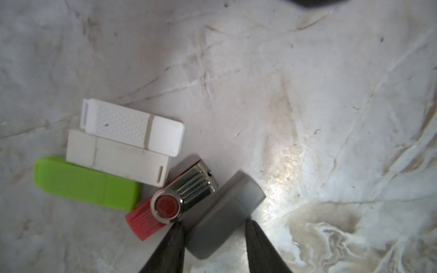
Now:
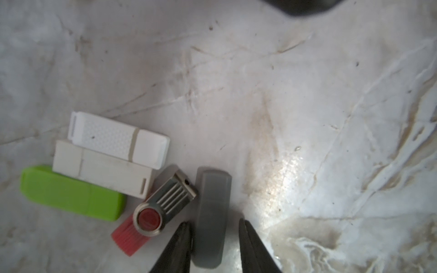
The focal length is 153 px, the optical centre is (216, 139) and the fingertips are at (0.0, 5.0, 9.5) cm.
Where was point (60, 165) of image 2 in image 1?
[73, 155]
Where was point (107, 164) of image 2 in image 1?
[122, 152]
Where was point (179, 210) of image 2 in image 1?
[198, 201]
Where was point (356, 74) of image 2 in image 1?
[381, 51]
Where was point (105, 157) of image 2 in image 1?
[120, 145]
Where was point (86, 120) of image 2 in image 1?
[99, 107]
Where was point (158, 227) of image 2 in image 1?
[176, 214]
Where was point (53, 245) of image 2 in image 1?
[69, 237]
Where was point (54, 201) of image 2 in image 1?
[69, 192]
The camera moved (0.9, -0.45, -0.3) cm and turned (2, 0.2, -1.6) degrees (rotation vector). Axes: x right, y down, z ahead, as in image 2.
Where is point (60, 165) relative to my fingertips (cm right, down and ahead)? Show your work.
Same point in image 1: (73, 155)
Lens distortion: small
Without the rotation = (73, 155) rotated by (-2, -0.2, 1.6) degrees = (71, 156)
Shift in x = 71 - 60 = 11 px
Pixels from centre = 71 - 216 = -145 px
Depth = (focal length * move right - pixels from centre * move ahead) / shift = (153 * 0.9 - (-145) * (-0.3)) / 11 = (137.7 - 43.5) / 11 = 94.2 / 11 = 8.6 cm
Right of the camera ~ -8.8 cm
Down from the camera ~ 1.3 cm
From the fingertips = (right, down, depth) - fingertips = (-8.8, 1.3, 8.6) - (0.0, 5.0, 9.5) = (-8.8, -3.7, -0.9) cm
Is that point where the fingertips would close? no
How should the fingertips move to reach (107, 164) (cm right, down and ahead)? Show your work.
Same point in image 1: (122, 152)
Lens distortion: small
Without the rotation = (122, 152) rotated by (-2, -0.2, 1.6) degrees = (121, 155)
Shift in x = 121 - 107 = 14 px
Pixels from centre = 121 - 216 = -95 px
Depth = (focal length * move right - pixels from centre * move ahead) / shift = (153 * 0.9 - (-95) * (-0.3)) / 14 = (137.7 - 28.5) / 14 = 109.2 / 14 = 7.8 cm
Right of the camera = (x - centre x) * depth / focal length = (107 - 216) * 7.8 / 153 = -5.6 cm
Down from the camera = (y - centre y) * depth / focal length = (164 - 139) * 7.8 / 153 = 1.3 cm
From the fingertips = (right, down, depth) - fingertips = (-5.6, 1.3, 7.8) - (0.0, 5.0, 9.5) = (-5.6, -3.7, -1.7) cm
Is that point where the fingertips would close? no
